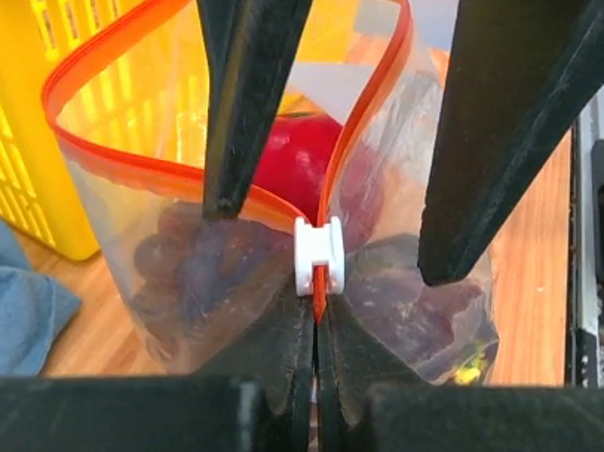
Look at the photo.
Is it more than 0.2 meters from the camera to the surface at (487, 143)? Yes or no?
no
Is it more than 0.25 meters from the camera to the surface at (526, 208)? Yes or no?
yes
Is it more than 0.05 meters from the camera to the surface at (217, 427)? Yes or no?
no
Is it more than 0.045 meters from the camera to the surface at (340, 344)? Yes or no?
yes
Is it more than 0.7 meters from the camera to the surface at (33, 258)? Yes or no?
no
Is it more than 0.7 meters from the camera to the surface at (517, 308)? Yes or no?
no
